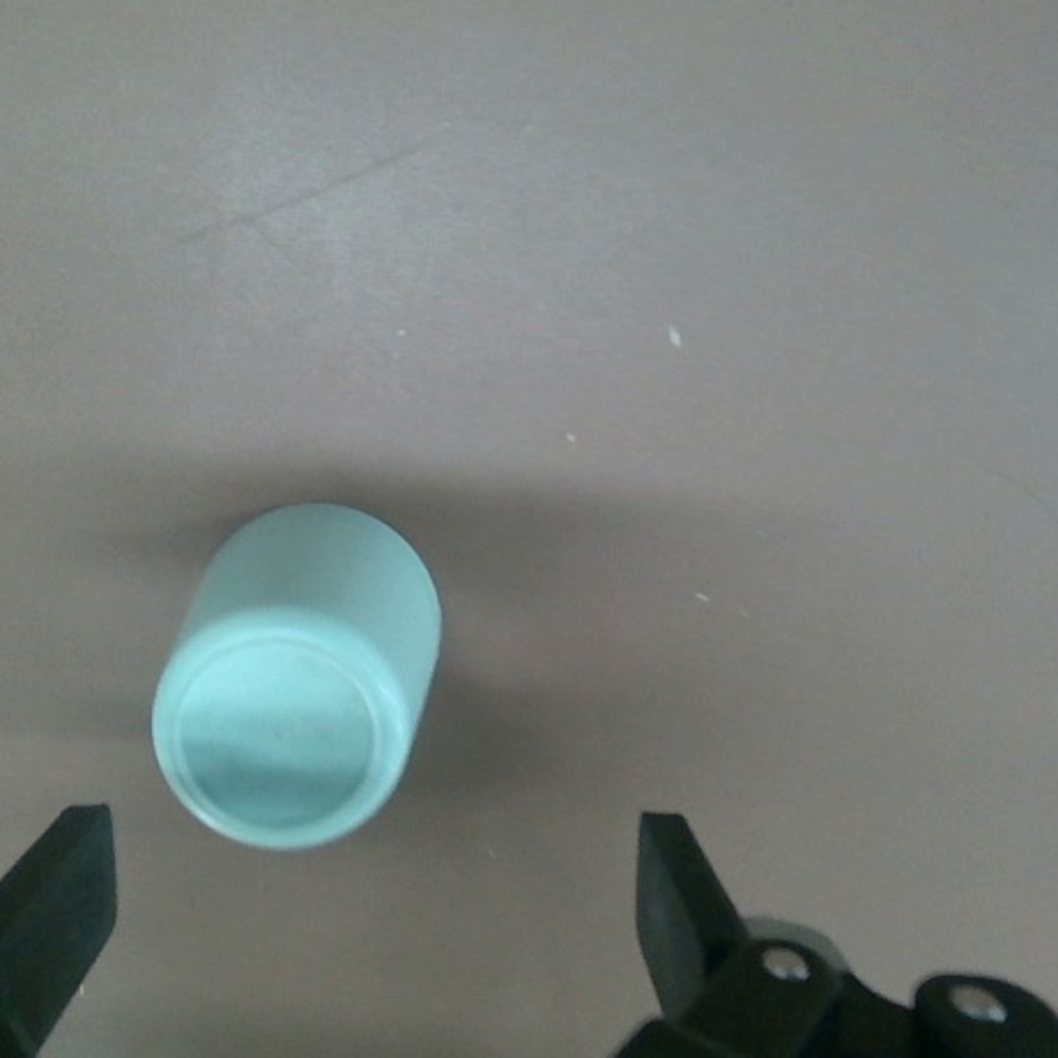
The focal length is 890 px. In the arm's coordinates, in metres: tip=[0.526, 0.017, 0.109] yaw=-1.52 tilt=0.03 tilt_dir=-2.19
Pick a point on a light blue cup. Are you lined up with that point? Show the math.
Light blue cup: pixel (290, 695)
Going straight down, the gripper lands at: (388, 766)
Gap right in the image ≈ -0.020 m
Gap up in the image ≈ 0.017 m
Image right, in the arm's axes = (cos(yaw), sin(yaw)) = (cos(-1.52), sin(-1.52)) = (0.051, -0.999)
Image up, in the arm's axes = (-sin(yaw), cos(yaw)) = (0.999, 0.051)
Move = gap right × image right + gap up × image up = -0.020 × (0.051, -0.999) + 0.017 × (0.999, 0.051) = (0.016, 0.021) m
Target = tip + move = (0.526, 0.017) + (0.016, 0.021) = (0.542, 0.038) m
Length of the move = √(0.016² + 0.021²) = 0.026 m
Lined up (within 0.02 m)? 0.026 ≥ 0.02, so no
